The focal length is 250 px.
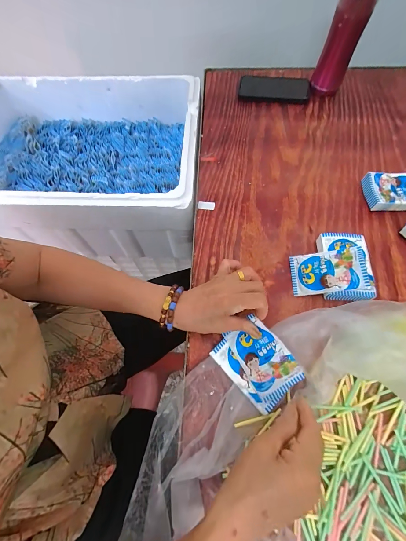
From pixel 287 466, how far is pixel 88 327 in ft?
1.186

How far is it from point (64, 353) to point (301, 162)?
551 millimetres

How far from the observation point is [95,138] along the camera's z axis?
687mm

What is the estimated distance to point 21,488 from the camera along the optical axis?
29.9 centimetres

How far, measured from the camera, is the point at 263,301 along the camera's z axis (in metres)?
0.319

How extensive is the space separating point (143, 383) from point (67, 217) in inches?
14.84

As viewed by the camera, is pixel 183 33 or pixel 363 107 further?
pixel 363 107

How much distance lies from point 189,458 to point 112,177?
0.607 meters

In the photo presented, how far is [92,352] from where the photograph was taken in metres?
0.424

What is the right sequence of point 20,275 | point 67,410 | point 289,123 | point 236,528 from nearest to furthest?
point 236,528, point 20,275, point 67,410, point 289,123

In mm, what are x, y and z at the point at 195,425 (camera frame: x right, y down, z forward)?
(-10, 201, 339)

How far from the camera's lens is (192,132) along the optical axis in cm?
50.6

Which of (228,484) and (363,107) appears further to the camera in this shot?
(363,107)

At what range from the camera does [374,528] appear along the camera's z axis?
0.973 ft

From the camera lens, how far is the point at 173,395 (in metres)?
0.338

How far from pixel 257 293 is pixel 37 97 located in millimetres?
814

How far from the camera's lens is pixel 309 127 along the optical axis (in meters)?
0.532

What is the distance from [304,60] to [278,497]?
0.961 meters

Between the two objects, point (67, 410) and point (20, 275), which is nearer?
point (20, 275)

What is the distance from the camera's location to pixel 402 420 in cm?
32.3

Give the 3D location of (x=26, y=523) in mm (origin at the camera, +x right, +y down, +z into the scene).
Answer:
(-206, 294, 311)

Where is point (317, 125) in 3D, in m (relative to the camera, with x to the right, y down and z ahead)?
(0.259, -0.328, 0.532)

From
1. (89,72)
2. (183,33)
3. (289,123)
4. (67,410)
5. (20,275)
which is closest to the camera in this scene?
(20,275)
